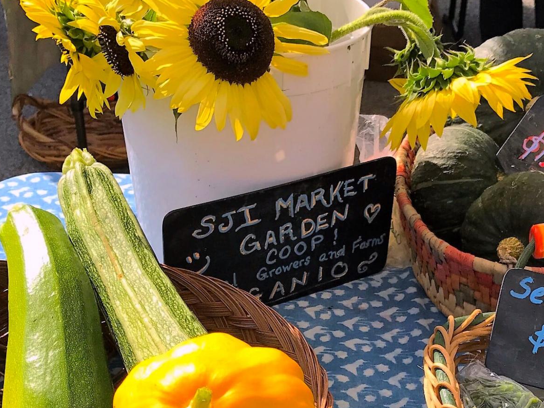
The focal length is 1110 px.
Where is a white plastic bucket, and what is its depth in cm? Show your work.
Location: (271, 151)
Opposite edges: (136, 202), (366, 63)
Span in pixels = √((366 - 136)² + (202 - 63)²) = 269 px
Real span ≈ 25.9 cm
Distance from the camera = focal length · real span / span in pixels = 1110 · 25.9 / 269 = 106.9 cm
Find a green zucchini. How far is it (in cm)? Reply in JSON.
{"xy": [51, 357], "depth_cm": 93.4}
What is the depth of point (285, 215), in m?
1.107
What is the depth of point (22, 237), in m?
1.020
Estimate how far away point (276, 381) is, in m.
0.830
